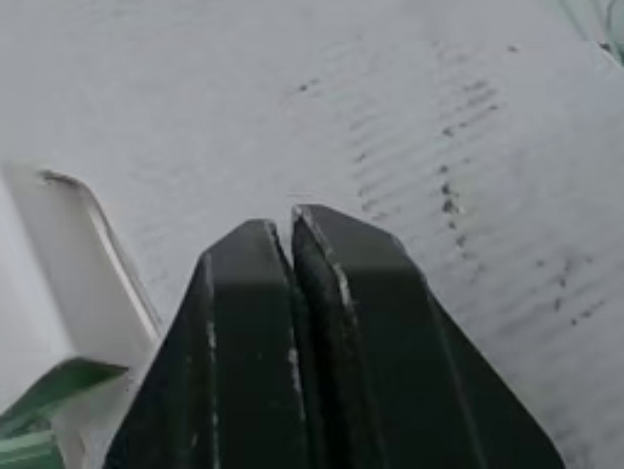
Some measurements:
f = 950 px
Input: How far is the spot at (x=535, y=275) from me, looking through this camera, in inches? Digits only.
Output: 4.3
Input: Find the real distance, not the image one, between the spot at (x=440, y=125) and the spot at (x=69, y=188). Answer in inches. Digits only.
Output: 1.9
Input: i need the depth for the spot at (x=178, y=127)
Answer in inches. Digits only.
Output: 4.9
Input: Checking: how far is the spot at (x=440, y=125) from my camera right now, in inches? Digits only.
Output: 4.9
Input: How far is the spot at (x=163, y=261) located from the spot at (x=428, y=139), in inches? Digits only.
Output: 1.5
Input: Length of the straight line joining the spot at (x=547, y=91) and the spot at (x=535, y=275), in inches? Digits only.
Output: 1.2
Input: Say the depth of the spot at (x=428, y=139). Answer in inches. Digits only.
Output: 4.8
